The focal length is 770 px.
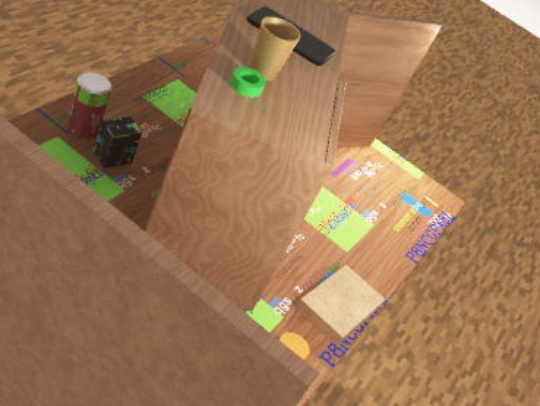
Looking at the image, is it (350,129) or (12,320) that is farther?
(350,129)

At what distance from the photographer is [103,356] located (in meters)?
0.808

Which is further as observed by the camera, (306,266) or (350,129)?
(350,129)

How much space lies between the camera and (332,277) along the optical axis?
4.825 feet

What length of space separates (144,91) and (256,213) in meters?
0.631

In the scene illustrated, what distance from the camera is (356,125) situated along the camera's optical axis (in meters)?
1.814

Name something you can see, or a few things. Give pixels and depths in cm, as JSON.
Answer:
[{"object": "cup", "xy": [272, 47], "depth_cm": 120.2}, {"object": "can", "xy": [88, 106], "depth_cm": 147.6}, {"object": "box", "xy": [340, 304], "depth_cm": 142.6}]

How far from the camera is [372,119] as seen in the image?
5.982 feet

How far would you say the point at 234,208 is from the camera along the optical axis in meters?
1.214

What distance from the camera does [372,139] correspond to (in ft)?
6.179

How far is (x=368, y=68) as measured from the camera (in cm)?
168.3

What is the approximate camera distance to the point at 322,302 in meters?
1.412

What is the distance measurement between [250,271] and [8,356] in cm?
47.7

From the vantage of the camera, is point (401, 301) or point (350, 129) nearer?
point (350, 129)

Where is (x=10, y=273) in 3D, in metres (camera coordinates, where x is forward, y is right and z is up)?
(0.834, -0.281, -0.076)

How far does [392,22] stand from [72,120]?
2.247 ft

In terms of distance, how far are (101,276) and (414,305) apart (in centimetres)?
229.4

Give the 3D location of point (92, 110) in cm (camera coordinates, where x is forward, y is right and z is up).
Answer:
(148.5, -34.1, 17.8)
